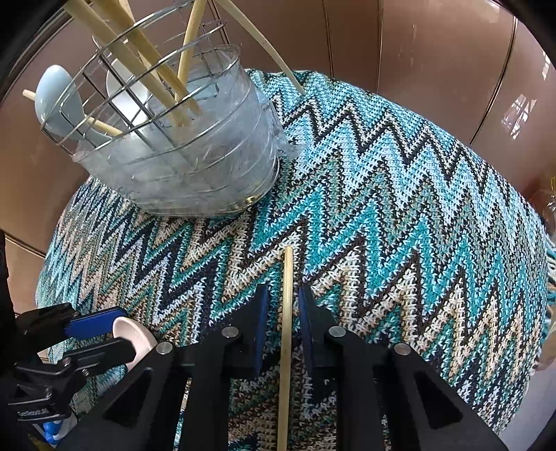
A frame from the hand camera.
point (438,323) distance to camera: 3.8 in.
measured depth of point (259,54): 12.6 in.
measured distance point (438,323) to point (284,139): 6.9 in.
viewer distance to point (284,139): 6.5 in.
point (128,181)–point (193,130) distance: 2.7 in.
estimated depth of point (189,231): 6.1 in.
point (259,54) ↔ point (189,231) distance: 16.1 in.
